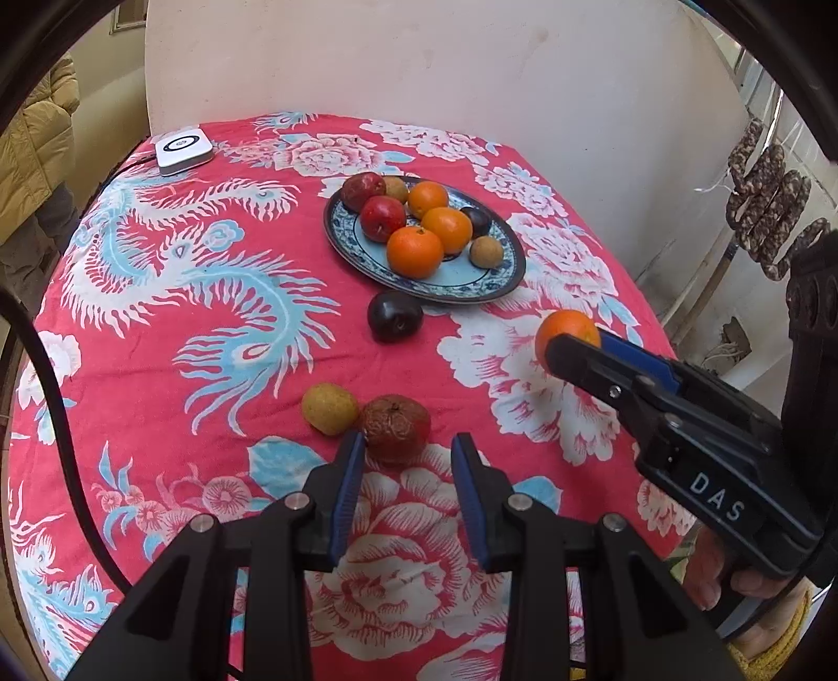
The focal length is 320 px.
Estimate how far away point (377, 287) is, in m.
0.188
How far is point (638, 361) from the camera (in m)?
0.131
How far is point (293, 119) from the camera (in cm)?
30.2
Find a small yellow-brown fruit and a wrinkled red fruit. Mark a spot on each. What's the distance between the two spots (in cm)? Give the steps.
Small yellow-brown fruit: at (329, 407), depth ≈ 12.5 cm
Wrinkled red fruit: at (396, 427), depth ≈ 12.2 cm
Offset across the image ≈ 2.8 cm
Depth offset = 12.5 − 12.2 = 0.3 cm
Straight-line distance = √(offset across the image² + depth offset²) = √(2.8² + 0.3²) = 2.8 cm
